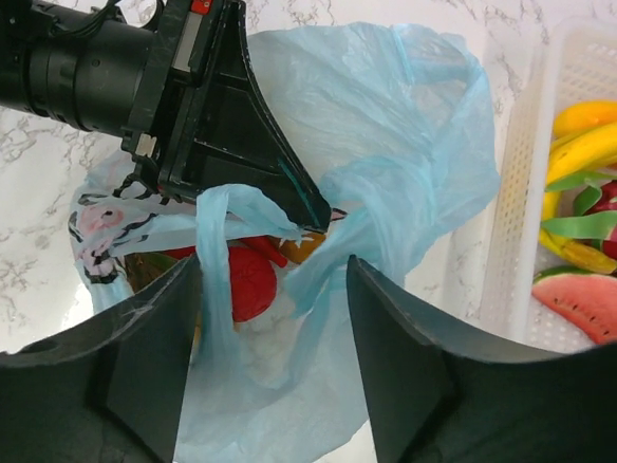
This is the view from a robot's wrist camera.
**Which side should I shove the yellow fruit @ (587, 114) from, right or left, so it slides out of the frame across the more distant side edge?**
right

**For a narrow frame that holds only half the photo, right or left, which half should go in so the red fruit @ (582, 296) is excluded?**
left

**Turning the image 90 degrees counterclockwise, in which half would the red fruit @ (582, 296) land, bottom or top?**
top

